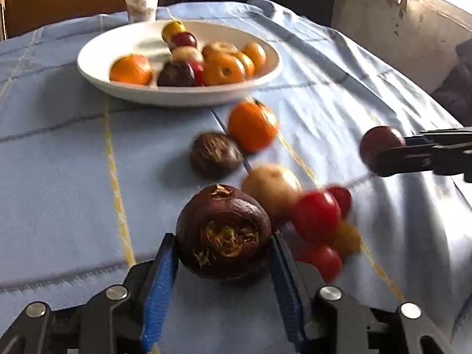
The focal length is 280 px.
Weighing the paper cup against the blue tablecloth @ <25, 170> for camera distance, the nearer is the blue tablecloth.
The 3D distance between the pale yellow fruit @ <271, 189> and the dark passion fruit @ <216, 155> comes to five centimetres.
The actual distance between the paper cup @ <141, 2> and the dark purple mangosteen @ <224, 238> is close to fifty centimetres.
